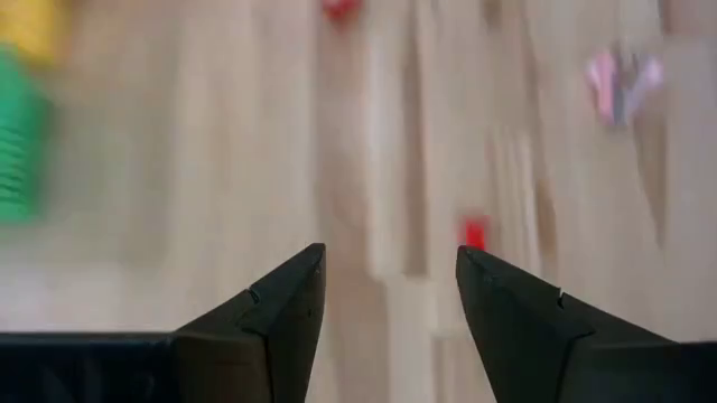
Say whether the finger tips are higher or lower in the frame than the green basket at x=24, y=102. Lower
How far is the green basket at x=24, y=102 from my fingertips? Approximately 10.6 inches
